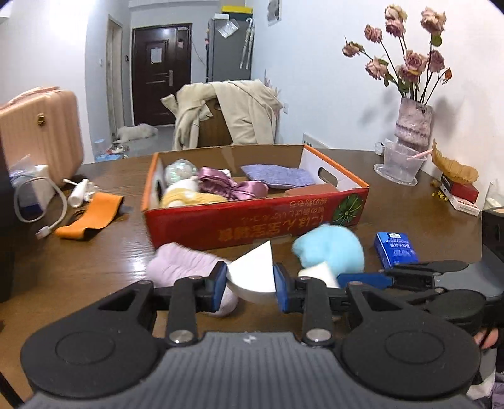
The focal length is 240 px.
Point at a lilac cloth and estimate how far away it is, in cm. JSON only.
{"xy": [277, 176], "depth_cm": 44.3}
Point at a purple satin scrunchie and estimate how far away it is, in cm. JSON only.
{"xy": [233, 186], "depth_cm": 39.4}
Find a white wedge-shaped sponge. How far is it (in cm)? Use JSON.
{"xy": [252, 277], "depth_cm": 14.1}
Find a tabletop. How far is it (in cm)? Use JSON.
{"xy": [104, 271], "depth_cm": 25.2}
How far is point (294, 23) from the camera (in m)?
1.396
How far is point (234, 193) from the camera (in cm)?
37.3
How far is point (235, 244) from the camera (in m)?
0.312
